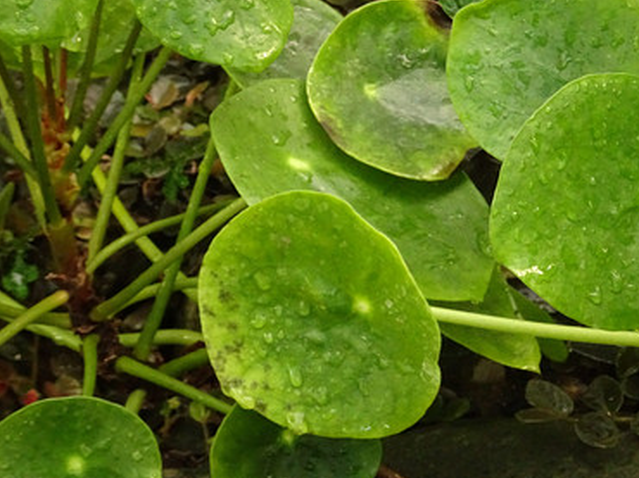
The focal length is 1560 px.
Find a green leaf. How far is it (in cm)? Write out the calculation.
Position in the image: (384, 199)
Edge pixels: (218, 109), (491, 268)
Size in pixels = √((491 − 218)² + (268 − 109)²) = 316 px
True size ≈ 8.1 cm
Distance from the camera = focal length × true size ÷ size in pixels = 1560 × 8.1 ÷ 316 = 40.0 cm
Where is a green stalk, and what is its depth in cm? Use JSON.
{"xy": [548, 330], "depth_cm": 37.8}
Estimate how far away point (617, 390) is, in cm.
45.0
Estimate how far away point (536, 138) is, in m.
0.369
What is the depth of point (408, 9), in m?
0.415
